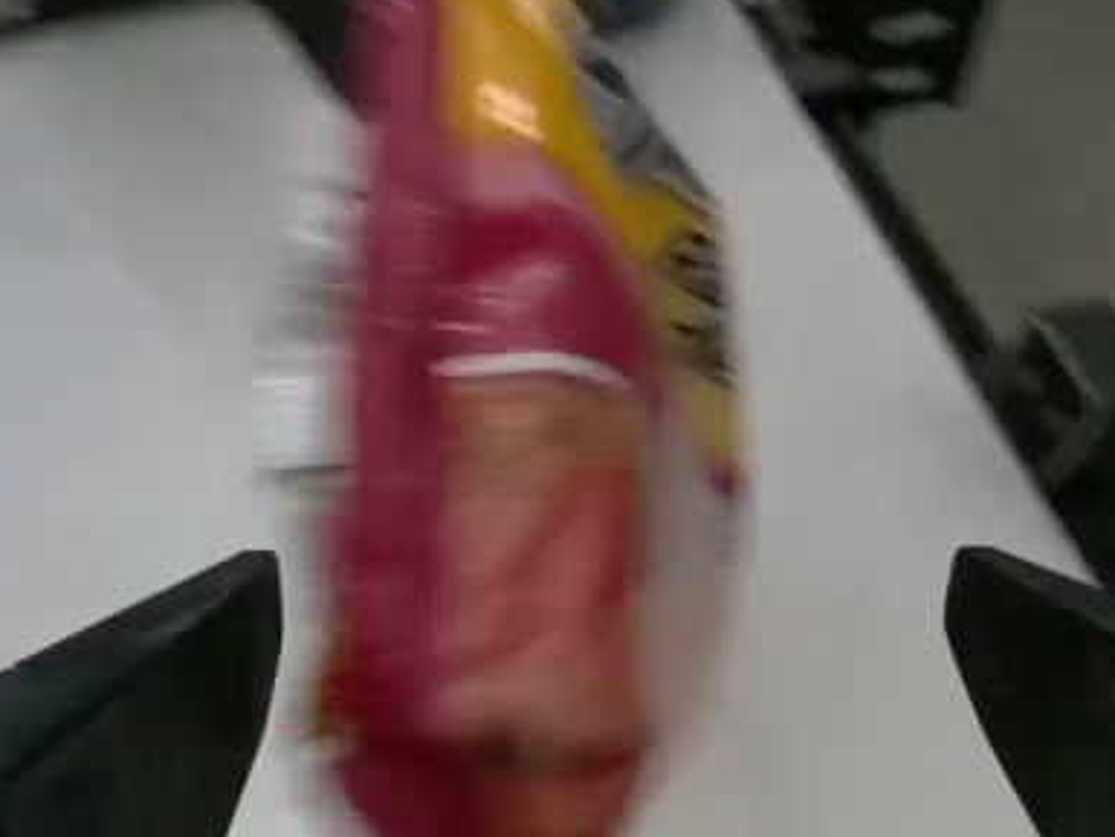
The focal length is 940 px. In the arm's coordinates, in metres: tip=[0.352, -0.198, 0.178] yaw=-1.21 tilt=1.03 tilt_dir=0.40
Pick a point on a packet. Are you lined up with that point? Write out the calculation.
Packet: at (516, 519)
Where the gripper would land if lowered straight down: (623, 606)
Gap right in the image ≈ -0.010 m
Gap up in the image ≈ -0.008 m, ignoring height (the point only appears above the landing spot because of the viewpoint)
Image right, in the arm's axes = (cos(yaw), sin(yaw)) = (cos(-1.21), sin(-1.21)) = (0.353, -0.936)
Image up, in the arm's axes = (-sin(yaw), cos(yaw)) = (0.936, 0.353)
Move = gap right * image right + gap up * image up = -0.010 * (0.353, -0.936) + (-0.008) * (0.936, 0.353) = (-0.011, 0.007) m
New position = tip + move = (0.352, -0.198) + (-0.011, 0.007) = (0.341, -0.191) m
Length of the move = sqrt((-0.011)^2 + 0.007^2) = 0.013 m
Lined up (within 0.02 m)? 0.013 < 0.02, so yes
